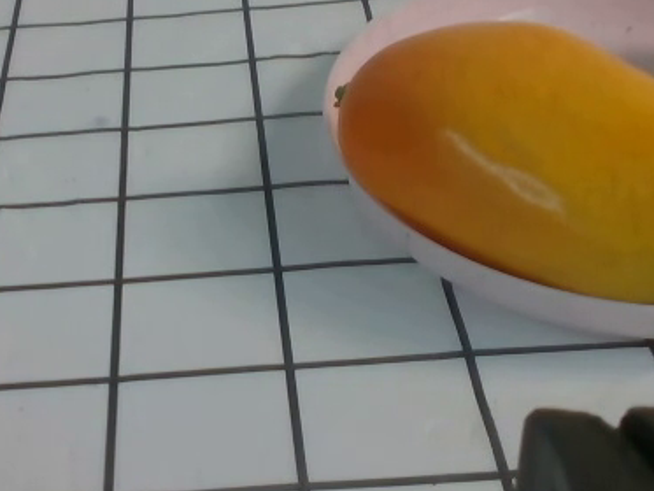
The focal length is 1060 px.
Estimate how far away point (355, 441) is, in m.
0.262
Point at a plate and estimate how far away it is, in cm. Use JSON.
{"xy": [647, 13], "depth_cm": 37.8}
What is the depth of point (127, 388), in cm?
28.2
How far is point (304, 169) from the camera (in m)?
0.342
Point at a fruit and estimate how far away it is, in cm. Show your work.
Position in the image: (514, 141)
Edge pixels: (514, 274), (608, 54)
Span in the image = √((608 − 514)² + (274 − 54)²) = 239 px
Actual span ≈ 6.5 cm
Depth = focal length × actual span ÷ span in the image = 1060 × 6.5 ÷ 239 = 28.8 cm
